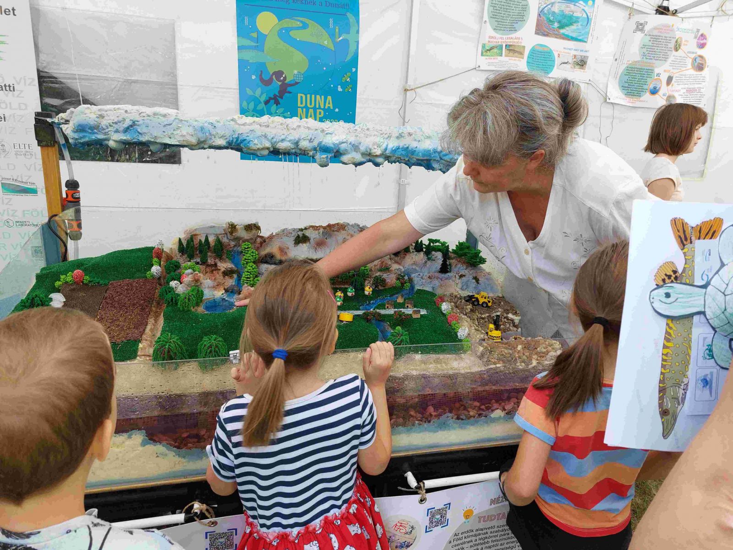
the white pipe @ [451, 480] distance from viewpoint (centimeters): 91.7
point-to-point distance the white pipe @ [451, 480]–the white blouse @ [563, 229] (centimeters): 50.1
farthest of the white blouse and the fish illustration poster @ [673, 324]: white blouse
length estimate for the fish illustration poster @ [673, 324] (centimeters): 26.0
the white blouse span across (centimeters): 46.4
